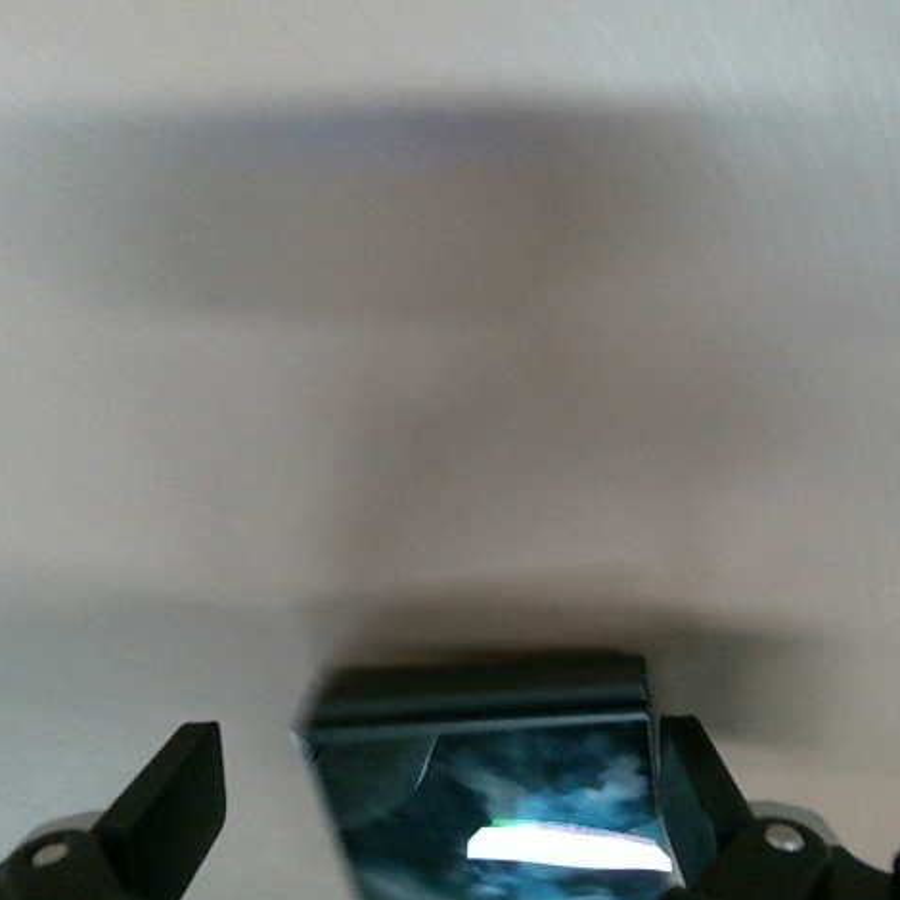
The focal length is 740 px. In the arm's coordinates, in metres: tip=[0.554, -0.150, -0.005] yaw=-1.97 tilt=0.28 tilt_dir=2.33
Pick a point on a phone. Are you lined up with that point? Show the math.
Phone: pixel (489, 793)
Spot straight below the gripper: (442, 732)
Error right in the picture ~ 0.011 m
Error up in the picture ~ -0.007 m
Picture right, in the arm's axes = (cos(yaw), sin(yaw)) = (cos(-1.97), sin(-1.97)) = (-0.389, -0.921)
Picture up, in the arm's axes = (-sin(yaw), cos(yaw)) = (0.921, -0.389)
Move = error right * picture right + error up * picture up = 0.011 * (-0.389, -0.921) + (-0.007) * (0.921, -0.389) = (-0.011, -0.007) m
Goal = tip + move = (0.554, -0.150) + (-0.011, -0.007) = (0.543, -0.157) m
Length of the move = sqrt((-0.011)**2 + (-0.007)**2) = 0.013 m
Lined up (within 0.02 m)? 0.013 < 0.02, so yes
